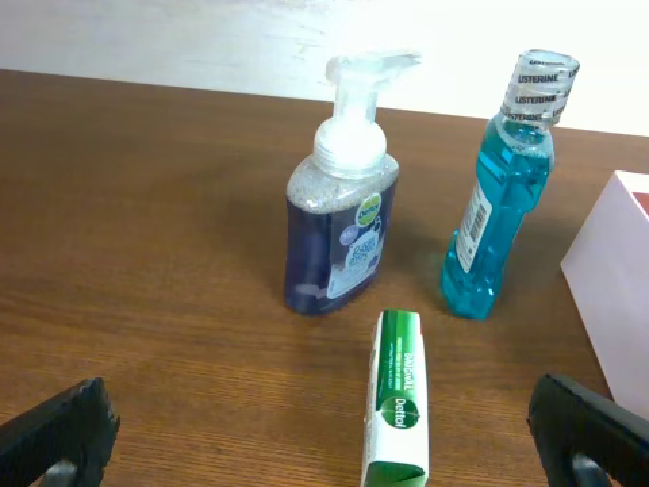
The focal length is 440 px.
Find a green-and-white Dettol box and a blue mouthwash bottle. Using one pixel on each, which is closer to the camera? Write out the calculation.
Green-and-white Dettol box: pixel (396, 397), depth ≈ 19.8 cm
Blue mouthwash bottle: pixel (505, 191), depth ≈ 25.1 cm
Comparison: 19.8 < 25.1
Closer: green-and-white Dettol box
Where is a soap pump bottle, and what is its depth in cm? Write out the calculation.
Pixel: (342, 218)
Edges: (316, 313), (368, 53)
Size in pixels = √((368 - 316)² + (313 - 53)²) = 265 px
Real size ≈ 16.9 cm
Depth = focal length × real size / size in pixels = 440 × 16.9 / 265 = 28.1 cm
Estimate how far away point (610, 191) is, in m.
0.316
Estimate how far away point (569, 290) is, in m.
0.348
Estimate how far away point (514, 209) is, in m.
0.256
